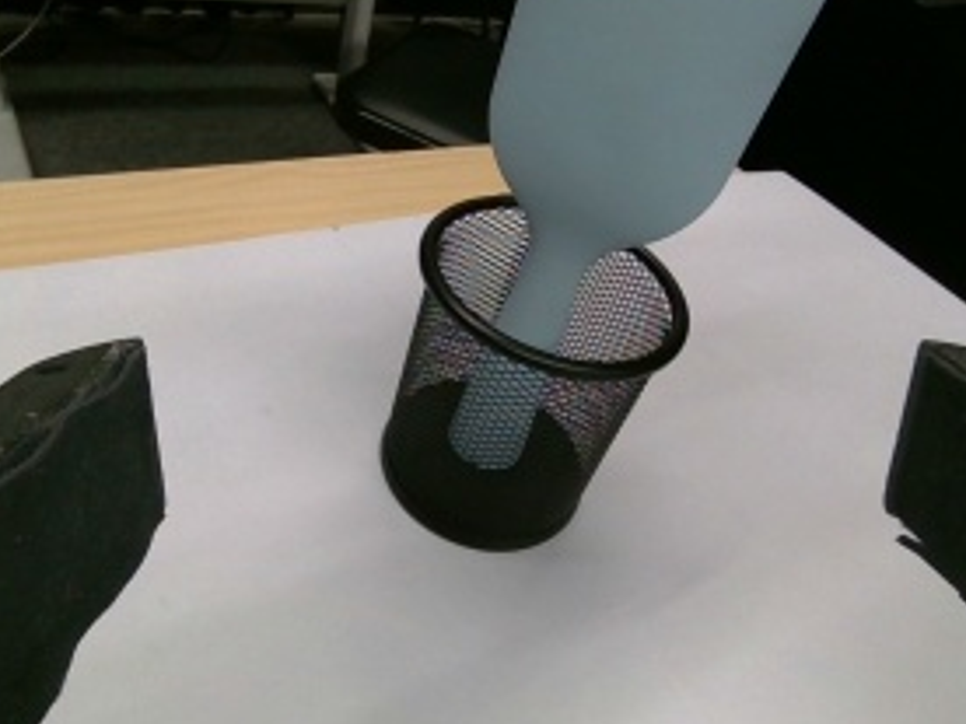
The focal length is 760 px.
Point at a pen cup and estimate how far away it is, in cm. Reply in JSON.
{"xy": [495, 508], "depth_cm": 26.7}
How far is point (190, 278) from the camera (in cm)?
34.7
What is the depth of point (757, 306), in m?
0.452
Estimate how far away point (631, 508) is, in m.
0.314
